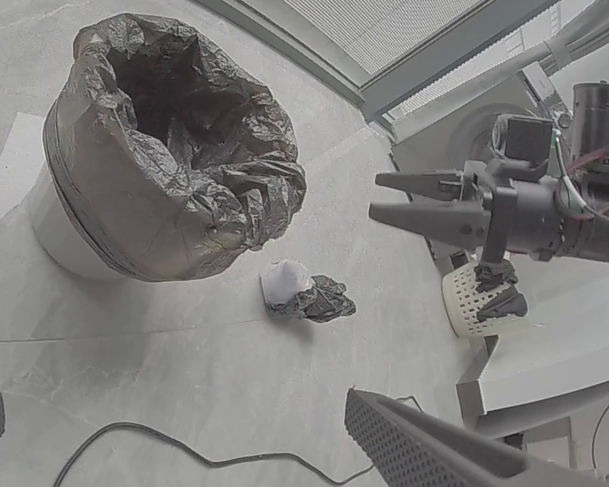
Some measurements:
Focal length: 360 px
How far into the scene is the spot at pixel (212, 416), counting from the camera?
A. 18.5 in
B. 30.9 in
A
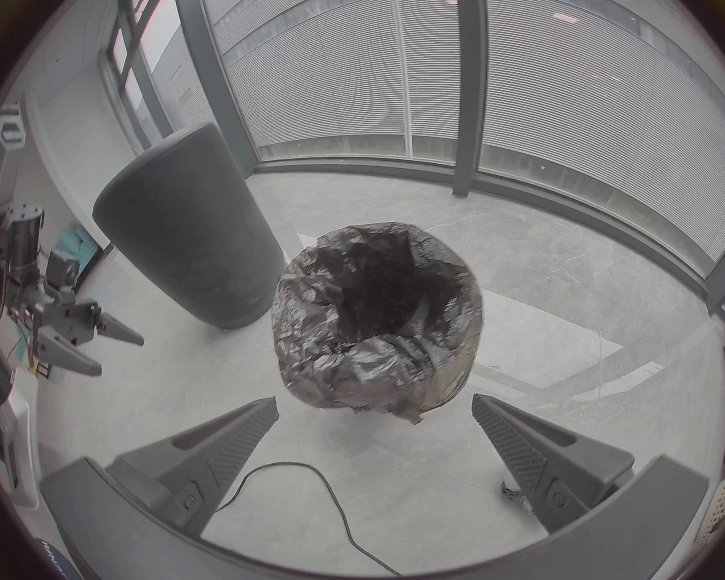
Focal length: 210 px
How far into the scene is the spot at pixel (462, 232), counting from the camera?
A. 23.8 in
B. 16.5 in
A
